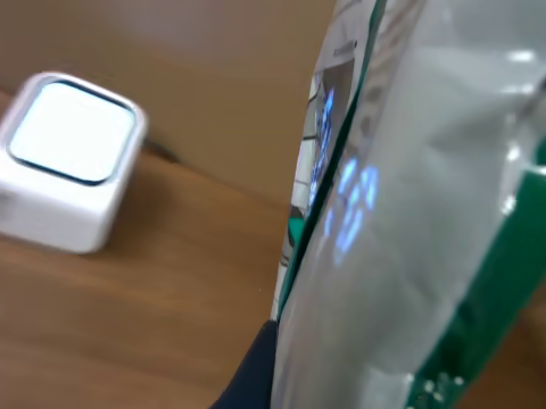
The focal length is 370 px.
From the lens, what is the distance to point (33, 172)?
0.911 feet

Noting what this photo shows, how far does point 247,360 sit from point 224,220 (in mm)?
354

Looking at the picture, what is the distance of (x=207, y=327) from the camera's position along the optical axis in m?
0.333

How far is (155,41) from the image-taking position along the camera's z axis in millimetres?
348

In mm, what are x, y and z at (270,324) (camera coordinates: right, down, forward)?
(-1, 29, 89)

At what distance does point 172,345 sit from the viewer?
0.309m

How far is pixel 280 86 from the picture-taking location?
14.59 inches

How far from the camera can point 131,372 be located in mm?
283

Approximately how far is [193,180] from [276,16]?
20.3 centimetres

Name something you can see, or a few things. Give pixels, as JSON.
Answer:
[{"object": "green-and-white packet", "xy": [446, 205]}]

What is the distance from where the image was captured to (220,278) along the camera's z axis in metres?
0.371

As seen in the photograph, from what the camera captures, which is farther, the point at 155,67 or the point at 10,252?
the point at 155,67

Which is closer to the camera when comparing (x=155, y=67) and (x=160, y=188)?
(x=155, y=67)

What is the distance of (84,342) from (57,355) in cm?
1.8

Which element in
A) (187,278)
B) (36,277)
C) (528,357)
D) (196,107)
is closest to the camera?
(36,277)

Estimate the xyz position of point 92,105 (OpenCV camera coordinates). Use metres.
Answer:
(-0.151, -0.083, 0.316)

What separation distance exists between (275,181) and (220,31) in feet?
0.608

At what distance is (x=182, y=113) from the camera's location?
0.399m
